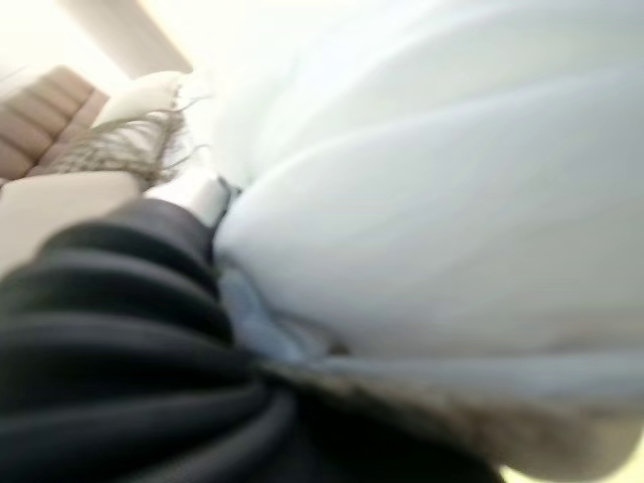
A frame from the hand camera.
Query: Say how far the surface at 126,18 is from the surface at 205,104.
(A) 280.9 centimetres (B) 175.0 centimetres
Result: (B) 175.0 centimetres
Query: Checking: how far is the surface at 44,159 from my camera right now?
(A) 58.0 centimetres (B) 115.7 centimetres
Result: (B) 115.7 centimetres
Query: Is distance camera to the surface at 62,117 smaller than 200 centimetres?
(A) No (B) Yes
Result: (B) Yes
